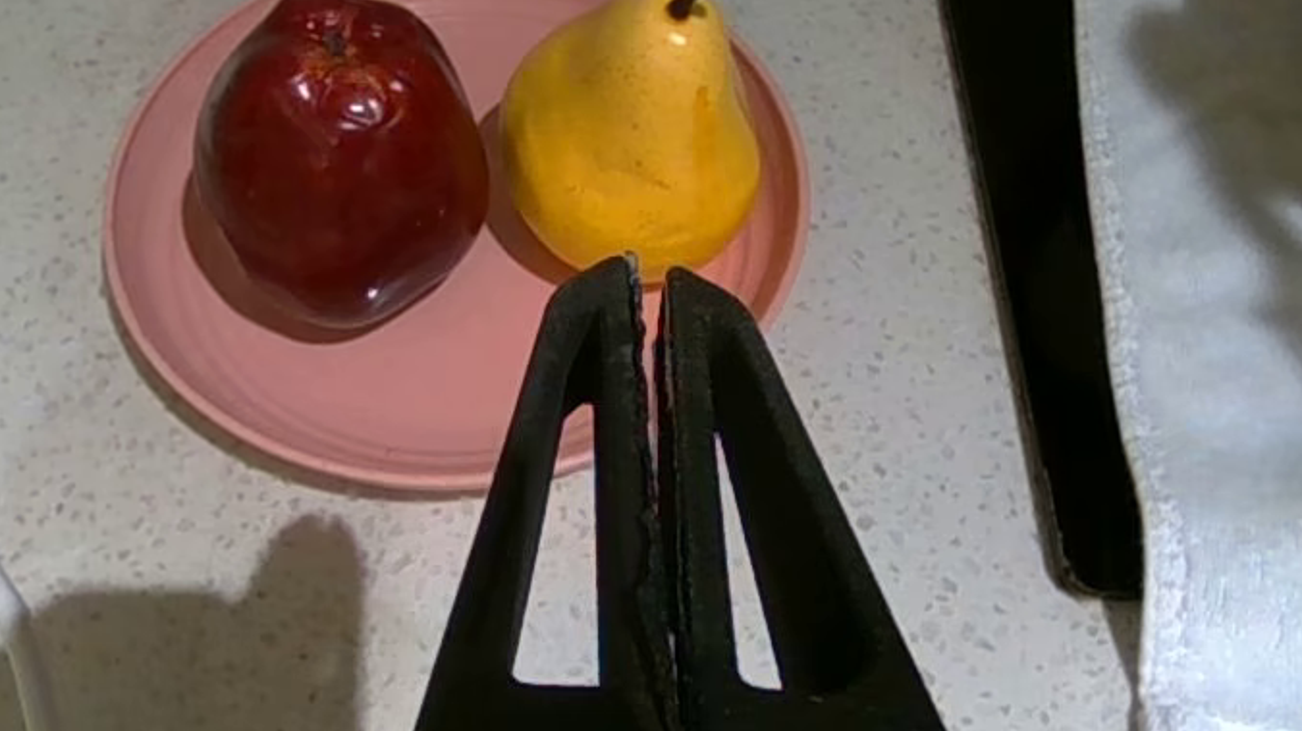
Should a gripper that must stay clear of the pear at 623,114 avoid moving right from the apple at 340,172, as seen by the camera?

Yes

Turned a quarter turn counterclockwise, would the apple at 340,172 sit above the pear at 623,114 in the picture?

No

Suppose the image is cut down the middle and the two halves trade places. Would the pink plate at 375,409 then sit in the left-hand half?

No

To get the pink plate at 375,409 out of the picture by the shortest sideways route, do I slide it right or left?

Left

